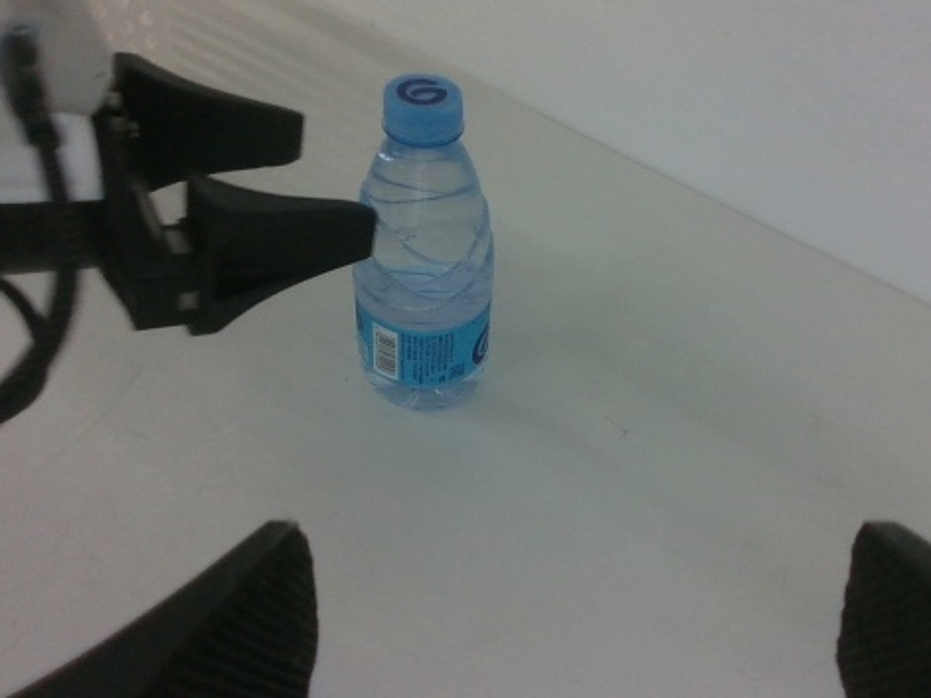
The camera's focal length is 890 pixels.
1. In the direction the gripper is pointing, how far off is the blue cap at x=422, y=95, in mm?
The blue cap at x=422, y=95 is 258 millimetres ahead.
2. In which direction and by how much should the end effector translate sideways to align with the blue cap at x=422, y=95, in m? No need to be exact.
Just about 0.05 metres left.
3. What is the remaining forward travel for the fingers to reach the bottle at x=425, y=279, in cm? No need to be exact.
27 centimetres more.
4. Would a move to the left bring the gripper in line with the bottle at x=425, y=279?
yes
